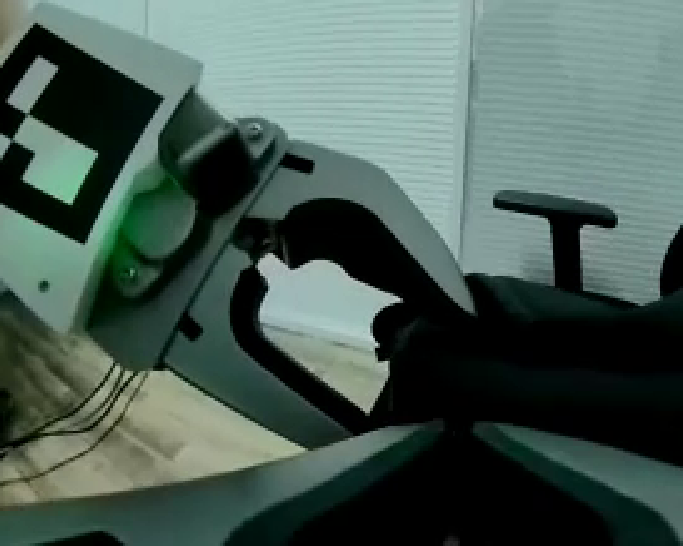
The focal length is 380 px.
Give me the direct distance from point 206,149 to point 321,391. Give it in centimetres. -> Looks like 9.8 cm.
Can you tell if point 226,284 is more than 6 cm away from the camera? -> yep
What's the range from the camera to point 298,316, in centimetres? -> Close to 144.7 cm.
